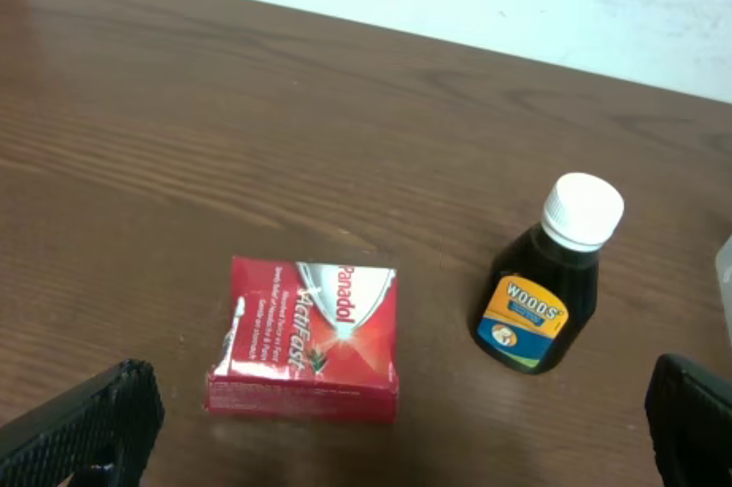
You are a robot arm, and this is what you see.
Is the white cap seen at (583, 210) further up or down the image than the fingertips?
Up

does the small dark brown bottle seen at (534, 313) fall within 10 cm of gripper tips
Nope

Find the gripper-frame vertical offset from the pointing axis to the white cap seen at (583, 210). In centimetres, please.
2.5 cm down

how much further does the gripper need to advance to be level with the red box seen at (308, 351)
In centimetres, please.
10.9 cm

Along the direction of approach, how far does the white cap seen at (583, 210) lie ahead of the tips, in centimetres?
12.0 cm

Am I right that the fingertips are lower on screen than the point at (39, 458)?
Nope

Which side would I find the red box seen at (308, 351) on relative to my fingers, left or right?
Left

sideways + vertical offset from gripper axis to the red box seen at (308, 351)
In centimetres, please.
3.7 cm to the left, 9.0 cm down

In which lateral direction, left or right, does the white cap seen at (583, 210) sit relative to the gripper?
Right

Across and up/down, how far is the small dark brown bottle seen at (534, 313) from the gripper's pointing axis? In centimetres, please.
6.9 cm to the right, 8.4 cm down

